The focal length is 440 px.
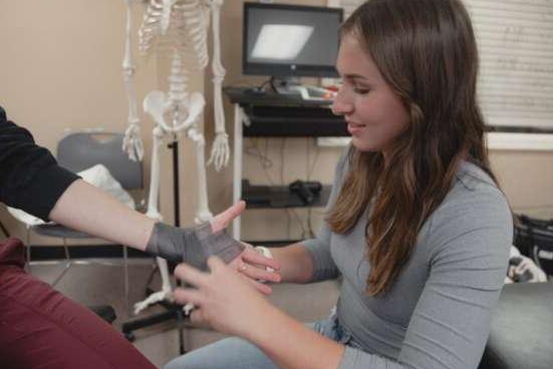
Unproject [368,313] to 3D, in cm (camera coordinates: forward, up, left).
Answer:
(90, -26, -19)

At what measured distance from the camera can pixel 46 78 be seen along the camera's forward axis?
2.63m

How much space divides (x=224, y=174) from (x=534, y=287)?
6.60ft

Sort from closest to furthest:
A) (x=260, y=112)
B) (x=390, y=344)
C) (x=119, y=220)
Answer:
(x=390, y=344) < (x=119, y=220) < (x=260, y=112)

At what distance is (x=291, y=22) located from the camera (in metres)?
2.47

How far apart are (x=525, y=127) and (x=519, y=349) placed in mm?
2748

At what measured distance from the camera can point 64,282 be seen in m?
2.57

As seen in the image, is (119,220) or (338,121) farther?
(338,121)

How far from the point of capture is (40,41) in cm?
256

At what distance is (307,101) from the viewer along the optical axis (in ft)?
7.77

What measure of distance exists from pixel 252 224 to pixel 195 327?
0.99 meters

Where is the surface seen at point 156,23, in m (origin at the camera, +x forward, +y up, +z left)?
(1.88, 0.68, 0.51)

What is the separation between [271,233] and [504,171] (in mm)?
1802

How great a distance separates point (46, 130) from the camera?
8.82 feet

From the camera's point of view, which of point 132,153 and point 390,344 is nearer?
point 390,344

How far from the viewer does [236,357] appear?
101cm

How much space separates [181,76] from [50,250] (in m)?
1.62

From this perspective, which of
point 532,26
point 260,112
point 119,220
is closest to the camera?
point 119,220

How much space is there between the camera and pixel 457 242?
2.34 ft

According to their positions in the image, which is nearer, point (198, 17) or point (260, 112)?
point (198, 17)

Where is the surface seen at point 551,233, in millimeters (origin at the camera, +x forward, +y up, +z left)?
(2901, -321, -1813)

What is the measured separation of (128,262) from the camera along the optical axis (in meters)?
2.87

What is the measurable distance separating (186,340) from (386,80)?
173 cm
